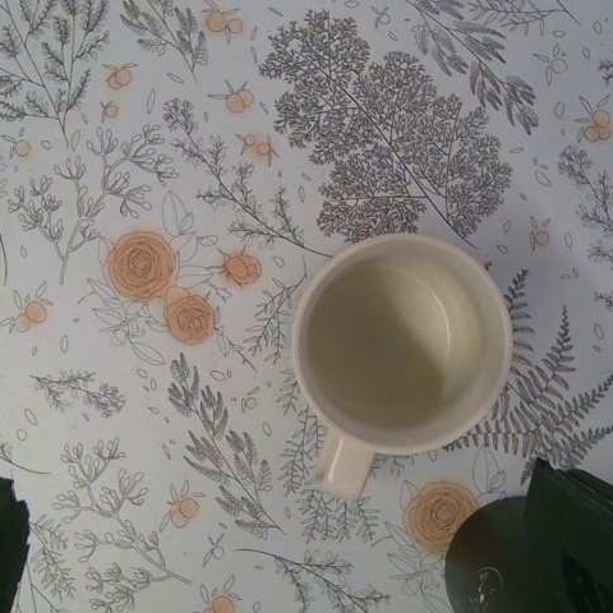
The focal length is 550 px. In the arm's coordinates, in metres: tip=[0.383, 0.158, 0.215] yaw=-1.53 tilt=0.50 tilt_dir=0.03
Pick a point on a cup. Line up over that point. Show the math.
Cup: pixel (402, 337)
Spot straight below the gripper: (290, 395)
Gap right in the image ~ 0.060 m
Gap up in the image ~ 0.032 m
Image right, in the arm's axes = (cos(yaw), sin(yaw)) = (cos(-1.53), sin(-1.53)) = (0.041, -0.999)
Image up, in the arm's axes = (-sin(yaw), cos(yaw)) = (0.999, 0.041)
Move = gap right * image right + gap up * image up = 0.060 * (0.041, -0.999) + 0.032 * (0.999, 0.041) = (0.034, -0.059) m
Goal = tip + move = (0.383, 0.158) + (0.034, -0.059) = (0.417, 0.099) m
Length of the move = sqrt(0.034**2 + (-0.059)**2) = 0.068 m
Already lined up (within 0.02 m)? 0.068 >= 0.02, so no
